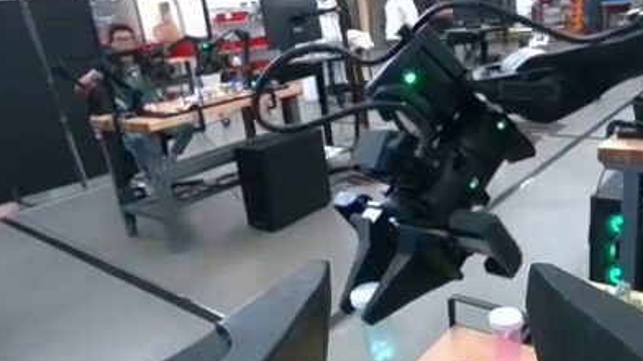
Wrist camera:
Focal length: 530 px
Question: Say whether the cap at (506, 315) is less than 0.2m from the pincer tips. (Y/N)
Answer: N

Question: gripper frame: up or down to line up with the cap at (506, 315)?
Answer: down

